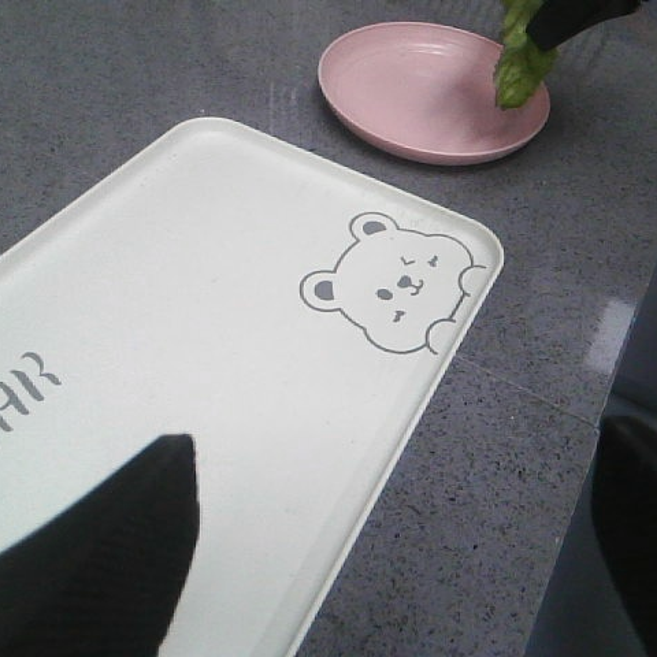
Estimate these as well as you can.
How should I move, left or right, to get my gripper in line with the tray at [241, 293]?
left
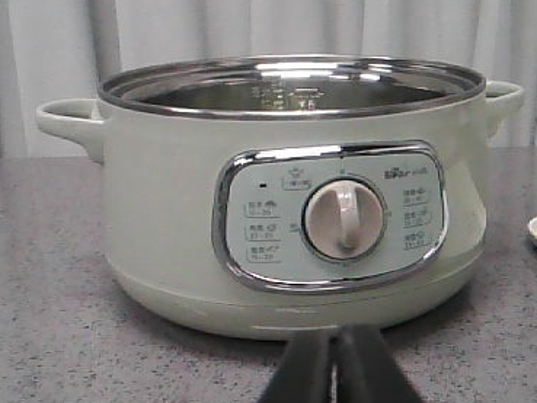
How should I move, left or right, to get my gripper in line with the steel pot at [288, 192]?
left
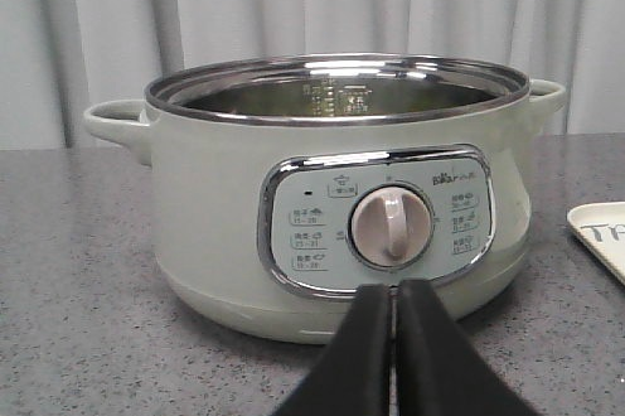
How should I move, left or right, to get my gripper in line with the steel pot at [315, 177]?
left
